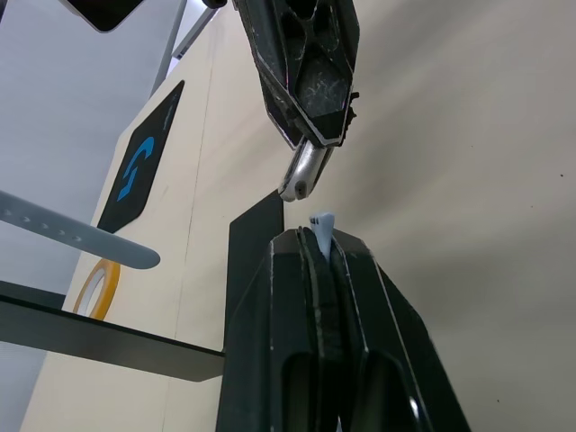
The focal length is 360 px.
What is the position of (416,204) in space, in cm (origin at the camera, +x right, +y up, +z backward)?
(5.5, 0.4, -14.6)

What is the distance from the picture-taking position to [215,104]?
1.405 feet

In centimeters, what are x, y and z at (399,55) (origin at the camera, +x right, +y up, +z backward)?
(6.4, 8.8, -19.3)

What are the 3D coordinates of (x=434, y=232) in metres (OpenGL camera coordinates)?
(0.057, -0.007, -0.134)

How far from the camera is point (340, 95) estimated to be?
87mm

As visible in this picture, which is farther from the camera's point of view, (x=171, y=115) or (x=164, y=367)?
(x=171, y=115)

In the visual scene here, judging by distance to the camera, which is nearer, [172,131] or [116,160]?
[172,131]

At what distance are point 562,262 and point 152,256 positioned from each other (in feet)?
0.500

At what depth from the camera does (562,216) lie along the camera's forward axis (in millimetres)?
104

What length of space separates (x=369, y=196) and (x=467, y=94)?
2.36 inches

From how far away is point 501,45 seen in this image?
0.145 meters

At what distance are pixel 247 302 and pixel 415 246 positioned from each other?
0.298 feet

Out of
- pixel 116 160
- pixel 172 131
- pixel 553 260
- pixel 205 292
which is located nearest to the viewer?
pixel 553 260

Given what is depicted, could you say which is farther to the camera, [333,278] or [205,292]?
[205,292]

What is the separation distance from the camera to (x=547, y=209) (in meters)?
0.108

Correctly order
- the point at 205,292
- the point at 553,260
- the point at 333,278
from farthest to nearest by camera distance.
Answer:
the point at 205,292
the point at 553,260
the point at 333,278

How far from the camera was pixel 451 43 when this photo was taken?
16.8 cm

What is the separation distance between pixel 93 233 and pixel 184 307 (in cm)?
14.6

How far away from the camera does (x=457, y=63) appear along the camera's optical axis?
16.0 centimetres

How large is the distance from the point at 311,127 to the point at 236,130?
10.48 inches

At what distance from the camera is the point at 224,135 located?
35.8cm

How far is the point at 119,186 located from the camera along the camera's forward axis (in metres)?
0.612
